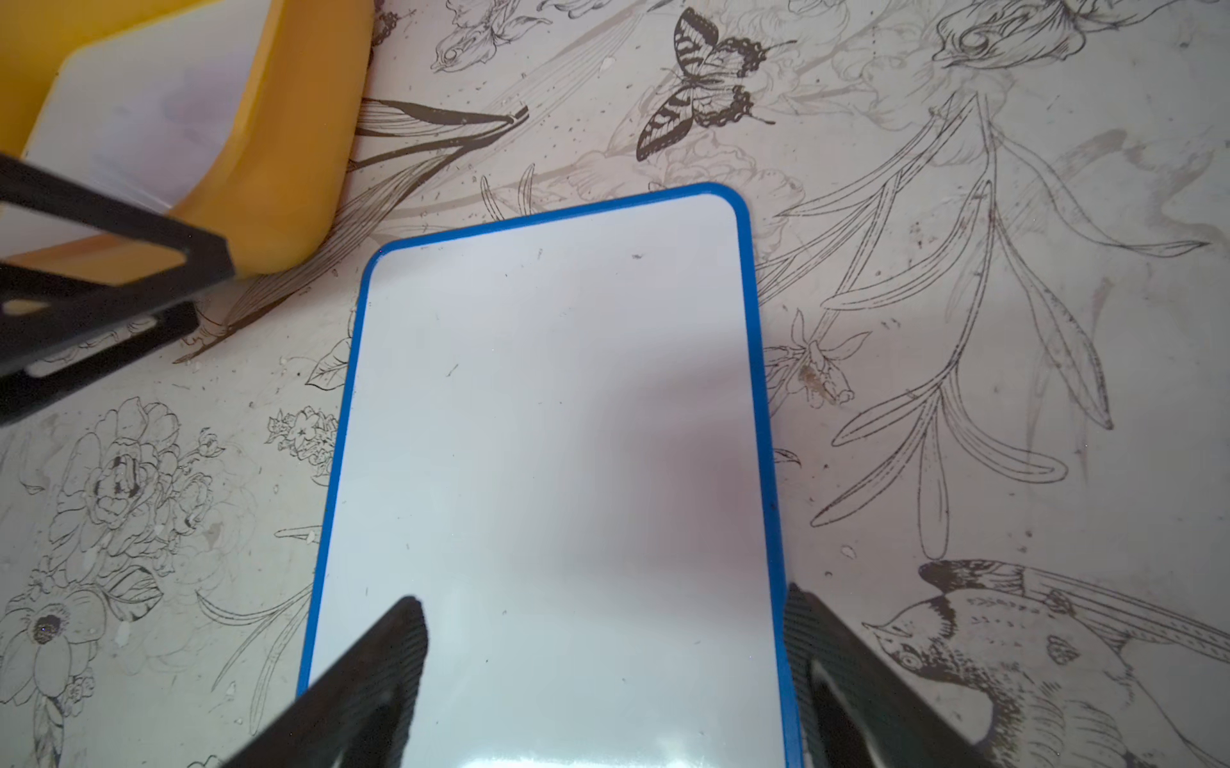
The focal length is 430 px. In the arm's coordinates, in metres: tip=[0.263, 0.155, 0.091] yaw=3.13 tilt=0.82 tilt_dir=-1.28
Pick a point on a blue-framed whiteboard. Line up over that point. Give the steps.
Blue-framed whiteboard: pixel (553, 400)
Going straight down, the gripper lands at: (670, 581)
Gap right in the picture ≈ -0.053 m
Gap up in the picture ≈ 0.071 m
Picture right, in the arm's axes = (cos(yaw), sin(yaw)) = (cos(3.13), sin(3.13)) = (-1.000, 0.012)
Picture up, in the arm's axes = (-sin(yaw), cos(yaw)) = (-0.012, -1.000)
Move = gap right * picture right + gap up * picture up = -0.053 * (-1.000, 0.012) + 0.071 * (-0.012, -1.000) = (0.052, -0.072) m
New position = tip + move = (0.263, 0.155) + (0.052, -0.072) = (0.315, 0.083) m
Length of the move = sqrt(0.052^2 + (-0.072)^2) = 0.089 m
Already lined up (within 0.02 m)? 0.089 >= 0.02, so no
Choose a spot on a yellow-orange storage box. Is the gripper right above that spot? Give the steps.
Yellow-orange storage box: pixel (293, 132)
Going straight down, the gripper lands at: (670, 581)
Gap right in the picture ≈ -0.181 m
Gap up in the picture ≈ 0.201 m
Picture right, in the arm's axes = (cos(yaw), sin(yaw)) = (cos(3.13), sin(3.13)) = (-1.000, 0.012)
Picture up, in the arm's axes = (-sin(yaw), cos(yaw)) = (-0.012, -1.000)
Move = gap right * picture right + gap up * picture up = -0.181 * (-1.000, 0.012) + 0.201 * (-0.012, -1.000) = (0.179, -0.203) m
New position = tip + move = (0.263, 0.155) + (0.179, -0.203) = (0.442, -0.048) m
Length of the move = sqrt(0.179^2 + (-0.203)^2) = 0.271 m
Lined up (within 0.02 m)? 0.271 >= 0.02, so no
